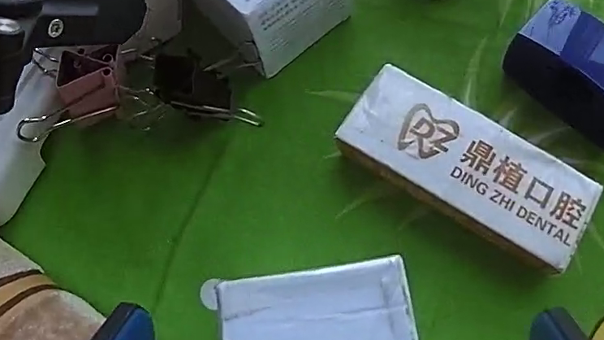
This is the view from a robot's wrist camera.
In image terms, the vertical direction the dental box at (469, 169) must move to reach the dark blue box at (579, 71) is up.
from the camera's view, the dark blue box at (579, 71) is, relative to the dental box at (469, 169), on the right.
